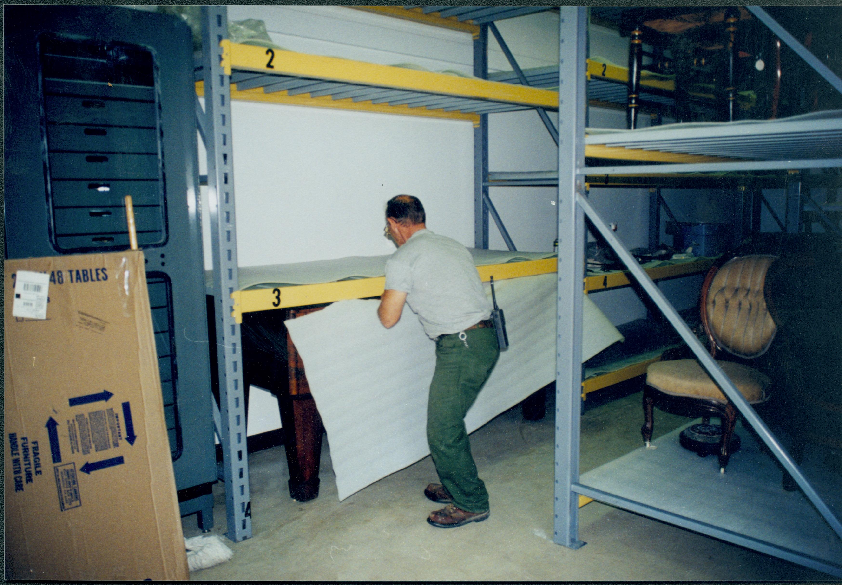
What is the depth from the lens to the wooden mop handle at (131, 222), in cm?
212.1
